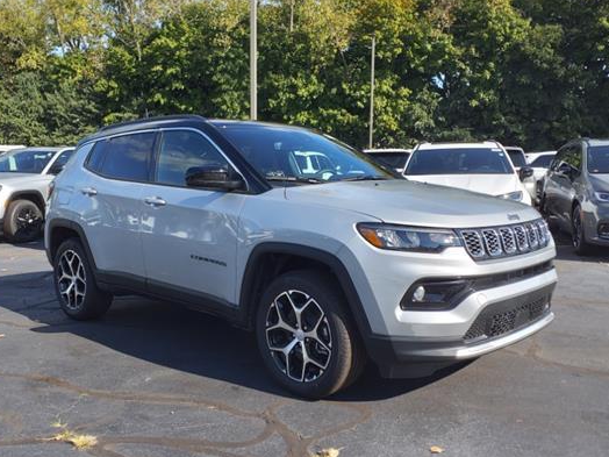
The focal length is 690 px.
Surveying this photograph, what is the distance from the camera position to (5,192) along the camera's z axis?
38.4 ft

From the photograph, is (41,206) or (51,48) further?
(51,48)

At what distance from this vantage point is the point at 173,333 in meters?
5.81

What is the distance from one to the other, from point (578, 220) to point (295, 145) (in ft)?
19.9

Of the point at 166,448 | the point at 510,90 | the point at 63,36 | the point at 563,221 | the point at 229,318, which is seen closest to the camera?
the point at 166,448

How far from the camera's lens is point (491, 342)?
3.87 meters

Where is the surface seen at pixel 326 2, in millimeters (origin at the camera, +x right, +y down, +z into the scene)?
(1015, -10656, 32644)

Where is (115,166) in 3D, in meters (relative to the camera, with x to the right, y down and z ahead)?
(-1.59, -0.52, 5.79)

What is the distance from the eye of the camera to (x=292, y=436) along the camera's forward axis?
3.65 metres

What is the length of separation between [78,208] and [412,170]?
5771mm

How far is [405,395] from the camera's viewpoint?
4.22m

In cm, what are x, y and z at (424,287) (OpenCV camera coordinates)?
(64, 32, 368)

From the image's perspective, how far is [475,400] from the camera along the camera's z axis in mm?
4121

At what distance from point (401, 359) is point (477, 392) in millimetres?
830

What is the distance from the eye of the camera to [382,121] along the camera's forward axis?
1304 inches

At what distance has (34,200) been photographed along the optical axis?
12272mm

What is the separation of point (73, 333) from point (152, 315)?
2.69 feet

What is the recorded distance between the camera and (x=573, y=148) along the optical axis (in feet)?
36.1

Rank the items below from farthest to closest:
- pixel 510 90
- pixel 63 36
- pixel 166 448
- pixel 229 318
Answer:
1. pixel 63 36
2. pixel 510 90
3. pixel 229 318
4. pixel 166 448

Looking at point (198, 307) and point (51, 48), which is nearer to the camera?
point (198, 307)

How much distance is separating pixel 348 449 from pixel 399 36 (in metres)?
31.9

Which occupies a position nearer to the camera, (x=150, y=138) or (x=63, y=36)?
(x=150, y=138)

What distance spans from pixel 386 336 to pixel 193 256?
1.65 meters
